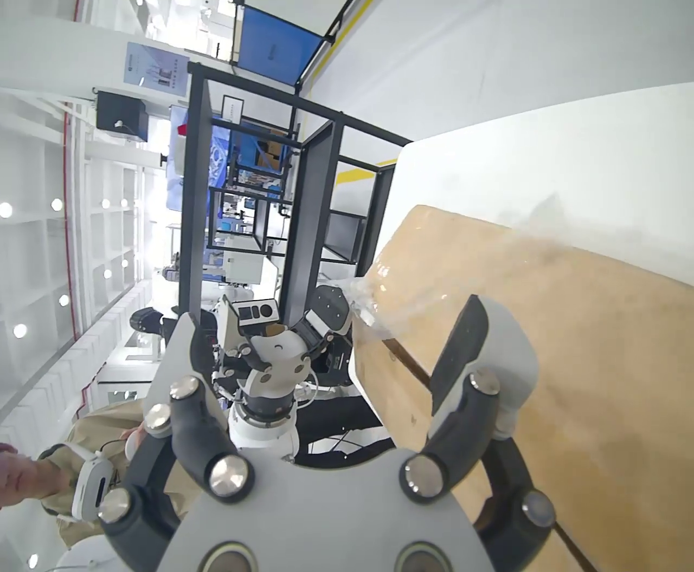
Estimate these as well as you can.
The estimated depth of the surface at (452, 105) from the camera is 48.3 in.
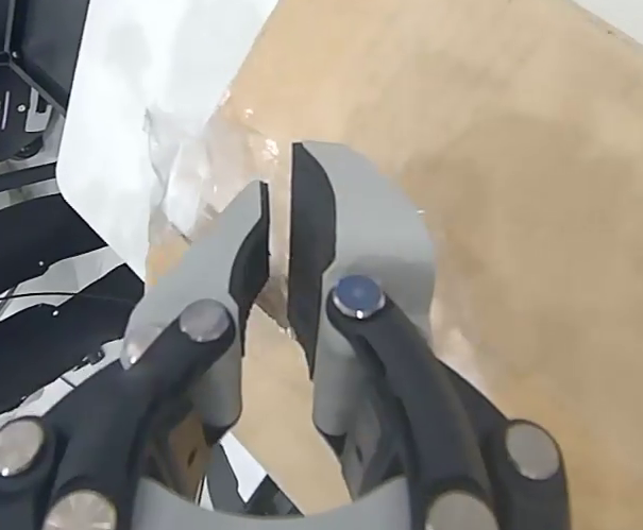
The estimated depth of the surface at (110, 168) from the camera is 20.5 in.
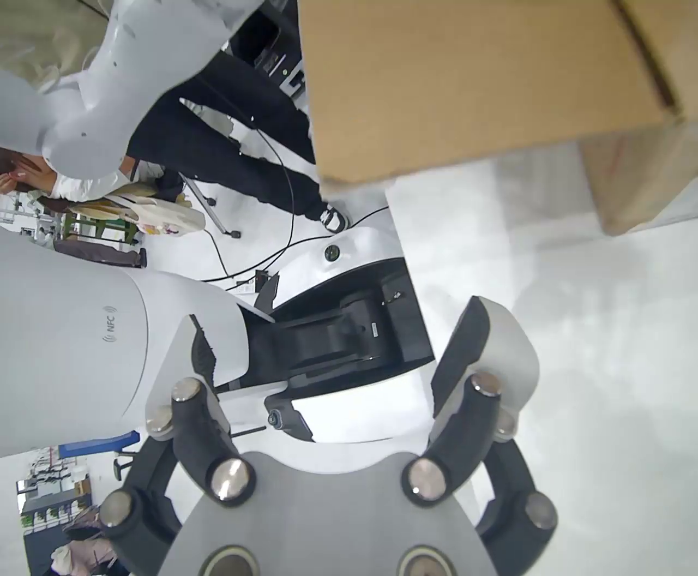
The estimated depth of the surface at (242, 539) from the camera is 2.1 in.
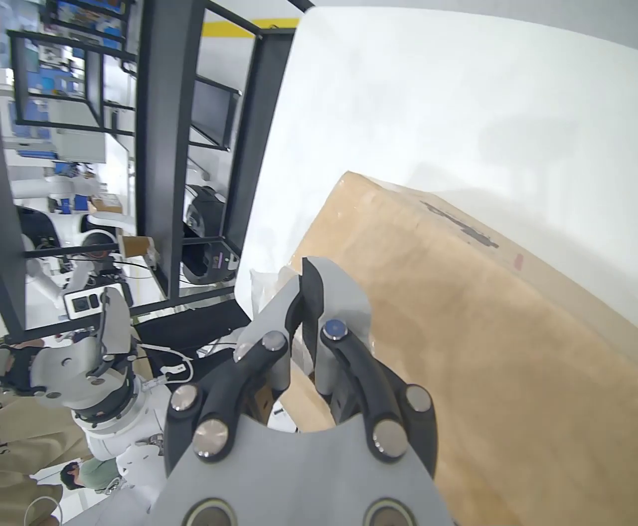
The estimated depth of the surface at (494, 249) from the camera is 5.5 in.
